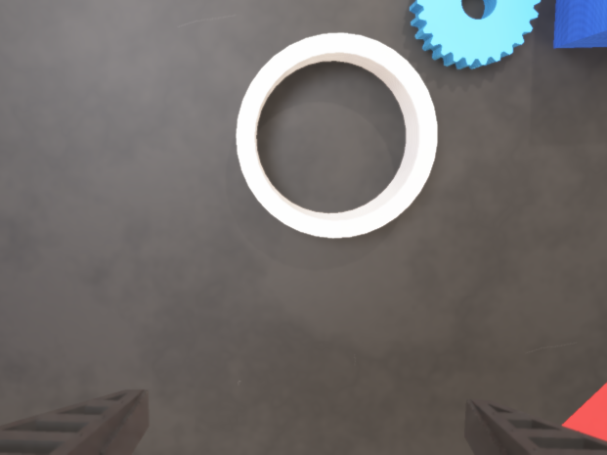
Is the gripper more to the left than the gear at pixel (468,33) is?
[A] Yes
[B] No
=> A
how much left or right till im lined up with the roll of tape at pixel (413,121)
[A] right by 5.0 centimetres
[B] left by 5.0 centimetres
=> A
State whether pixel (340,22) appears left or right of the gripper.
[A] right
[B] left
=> A
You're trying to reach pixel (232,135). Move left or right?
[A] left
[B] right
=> A
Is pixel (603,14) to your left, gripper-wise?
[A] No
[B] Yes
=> A
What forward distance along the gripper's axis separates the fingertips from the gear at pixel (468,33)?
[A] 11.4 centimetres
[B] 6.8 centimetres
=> A
